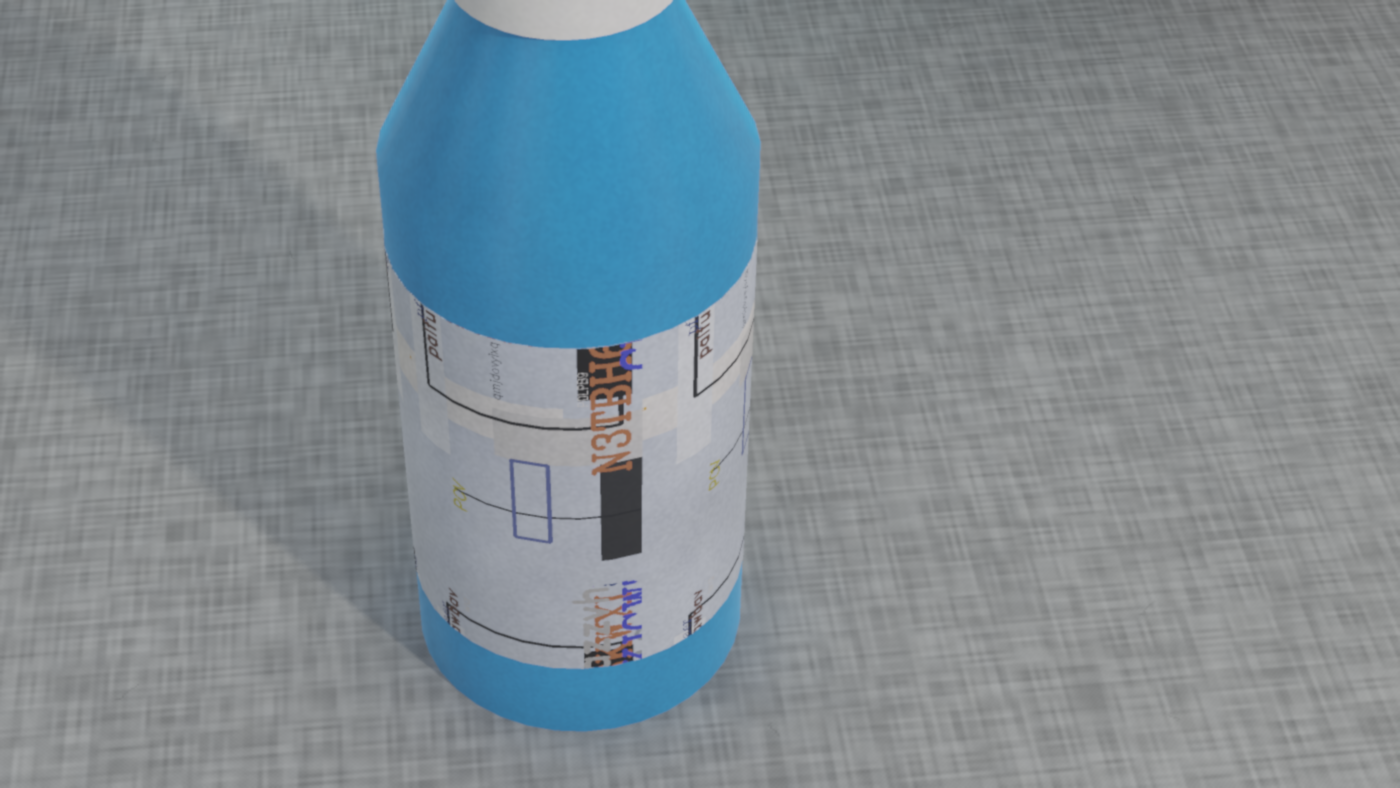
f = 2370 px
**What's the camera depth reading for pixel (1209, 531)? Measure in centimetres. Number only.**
39

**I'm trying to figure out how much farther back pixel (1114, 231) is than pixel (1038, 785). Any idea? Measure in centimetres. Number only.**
9

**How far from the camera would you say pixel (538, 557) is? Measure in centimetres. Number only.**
33

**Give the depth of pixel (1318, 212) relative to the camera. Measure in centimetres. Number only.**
45

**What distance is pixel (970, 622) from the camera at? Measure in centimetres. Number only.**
38

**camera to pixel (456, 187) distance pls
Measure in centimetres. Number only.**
30

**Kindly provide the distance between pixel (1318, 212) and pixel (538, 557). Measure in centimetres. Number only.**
19

